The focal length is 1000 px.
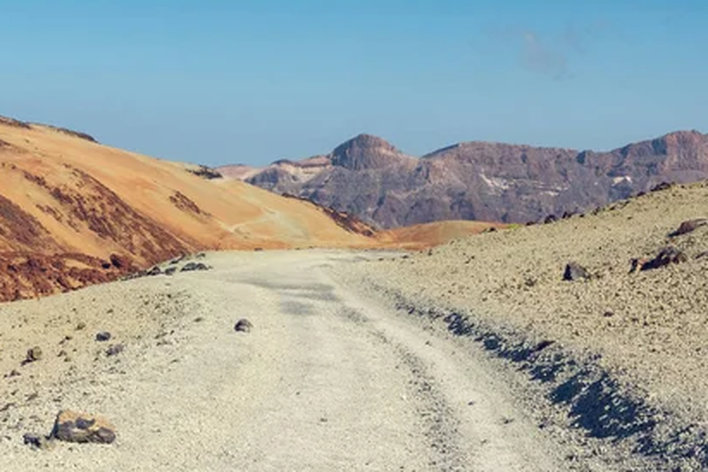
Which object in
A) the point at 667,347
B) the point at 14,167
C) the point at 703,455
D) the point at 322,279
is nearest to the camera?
the point at 703,455

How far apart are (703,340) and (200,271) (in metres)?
22.9

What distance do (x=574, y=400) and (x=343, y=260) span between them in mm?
33965

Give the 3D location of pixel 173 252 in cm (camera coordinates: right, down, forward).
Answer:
(-1098, 100, 6018)

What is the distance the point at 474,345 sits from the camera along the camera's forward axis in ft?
71.7

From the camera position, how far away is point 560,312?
23194 millimetres

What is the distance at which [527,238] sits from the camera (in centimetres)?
4151

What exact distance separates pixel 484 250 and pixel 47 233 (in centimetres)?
2171

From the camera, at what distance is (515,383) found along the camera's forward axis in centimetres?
1793

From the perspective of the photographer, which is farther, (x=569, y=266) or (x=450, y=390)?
(x=569, y=266)

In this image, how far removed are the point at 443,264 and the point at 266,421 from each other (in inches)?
957

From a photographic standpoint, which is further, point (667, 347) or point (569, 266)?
point (569, 266)

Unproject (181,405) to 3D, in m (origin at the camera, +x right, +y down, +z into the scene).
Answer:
(-2.64, 2.60, 15.23)

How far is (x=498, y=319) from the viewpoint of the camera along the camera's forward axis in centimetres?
2347

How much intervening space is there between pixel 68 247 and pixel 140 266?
368 cm

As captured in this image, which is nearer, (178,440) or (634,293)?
(178,440)

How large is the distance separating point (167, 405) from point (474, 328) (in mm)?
9941

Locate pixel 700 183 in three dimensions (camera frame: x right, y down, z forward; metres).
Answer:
(15.33, -2.33, 44.78)

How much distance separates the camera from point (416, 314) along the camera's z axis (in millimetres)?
27398

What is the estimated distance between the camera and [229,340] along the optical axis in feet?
69.0

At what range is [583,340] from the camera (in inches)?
765

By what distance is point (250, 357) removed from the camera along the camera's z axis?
19.7 m

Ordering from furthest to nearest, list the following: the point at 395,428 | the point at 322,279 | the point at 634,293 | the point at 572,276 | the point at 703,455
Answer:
the point at 322,279
the point at 572,276
the point at 634,293
the point at 395,428
the point at 703,455
